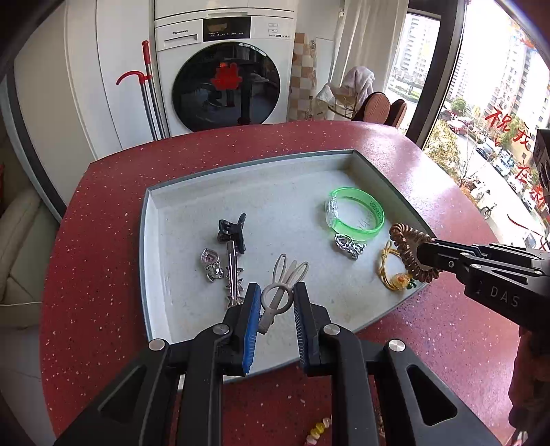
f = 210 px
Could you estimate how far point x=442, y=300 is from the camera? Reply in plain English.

Relative to the camera, point x=442, y=300 sits at a depth of 0.182 metres.

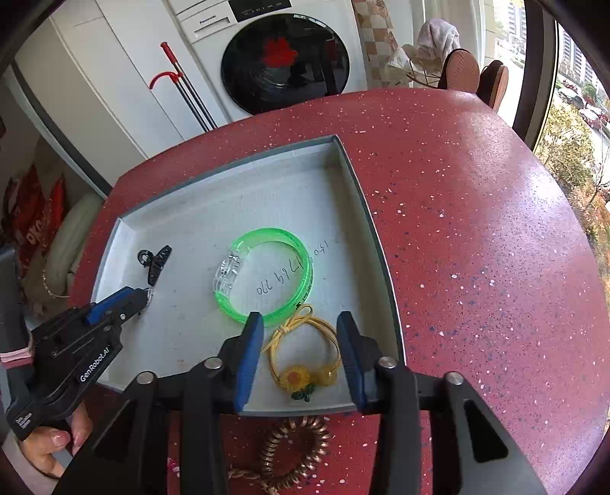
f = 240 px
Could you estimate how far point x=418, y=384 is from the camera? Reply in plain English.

Relative to the camera, point x=418, y=384 sits at a depth of 0.069 metres.

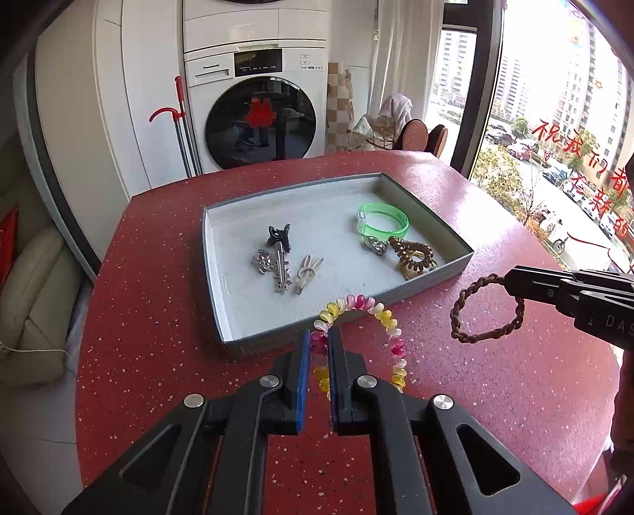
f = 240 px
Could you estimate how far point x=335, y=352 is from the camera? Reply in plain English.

Relative to the camera, point x=335, y=352 sits at a depth of 0.097 metres.

